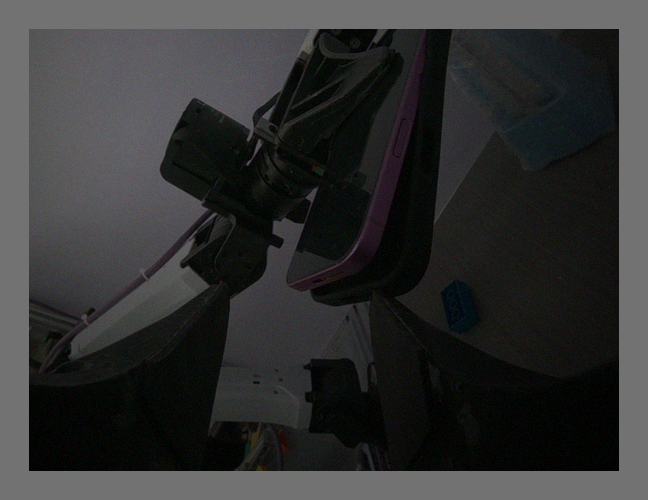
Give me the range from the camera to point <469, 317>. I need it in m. 0.492m.
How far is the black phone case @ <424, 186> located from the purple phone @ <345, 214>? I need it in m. 0.032m.
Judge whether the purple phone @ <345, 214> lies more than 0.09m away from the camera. Yep.
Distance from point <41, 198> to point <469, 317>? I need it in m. 0.700m.
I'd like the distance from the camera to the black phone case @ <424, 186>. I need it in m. 0.141m.
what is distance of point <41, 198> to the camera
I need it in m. 0.652m.
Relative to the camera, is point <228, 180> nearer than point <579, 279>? Yep.
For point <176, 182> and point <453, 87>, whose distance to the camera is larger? Point <453, 87>.
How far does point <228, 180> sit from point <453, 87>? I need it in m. 0.500m.
